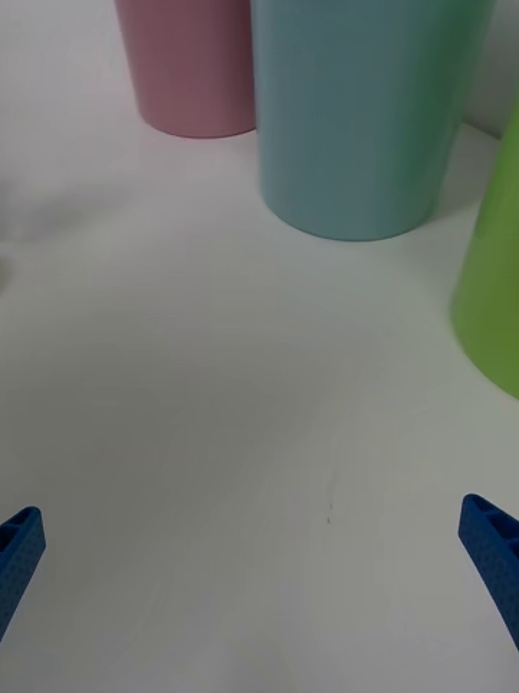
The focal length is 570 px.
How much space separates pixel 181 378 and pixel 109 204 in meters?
0.199

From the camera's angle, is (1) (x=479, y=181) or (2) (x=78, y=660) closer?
(2) (x=78, y=660)

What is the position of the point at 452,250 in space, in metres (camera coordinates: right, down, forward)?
(0.147, -0.073, 0.436)

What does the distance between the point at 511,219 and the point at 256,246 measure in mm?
203

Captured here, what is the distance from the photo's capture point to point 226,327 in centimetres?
39.1

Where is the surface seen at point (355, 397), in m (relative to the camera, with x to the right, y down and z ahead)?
(0.060, 0.032, 0.353)

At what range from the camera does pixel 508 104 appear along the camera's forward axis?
49.8cm

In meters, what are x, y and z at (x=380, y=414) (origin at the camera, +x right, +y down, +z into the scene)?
(0.073, 0.042, 0.345)

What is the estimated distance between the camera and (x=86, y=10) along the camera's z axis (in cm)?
74.4

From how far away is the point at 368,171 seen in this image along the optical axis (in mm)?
391

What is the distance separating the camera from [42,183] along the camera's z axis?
50.0 cm

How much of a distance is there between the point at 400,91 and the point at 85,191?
0.919ft

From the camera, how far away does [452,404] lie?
1.146 feet

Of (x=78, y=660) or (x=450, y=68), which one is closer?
(x=78, y=660)

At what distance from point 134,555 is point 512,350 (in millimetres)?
242

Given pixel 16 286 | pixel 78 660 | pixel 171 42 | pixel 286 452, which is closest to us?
pixel 78 660

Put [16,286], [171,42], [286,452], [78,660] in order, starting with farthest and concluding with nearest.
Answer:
[171,42] → [16,286] → [286,452] → [78,660]

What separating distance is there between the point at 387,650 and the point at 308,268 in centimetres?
26.2

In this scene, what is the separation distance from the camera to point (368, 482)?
12.48 inches

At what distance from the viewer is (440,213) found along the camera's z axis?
464 mm

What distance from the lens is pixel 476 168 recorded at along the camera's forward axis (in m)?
0.502

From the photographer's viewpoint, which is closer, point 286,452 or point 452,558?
point 452,558

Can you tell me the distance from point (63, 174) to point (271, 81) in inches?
8.90
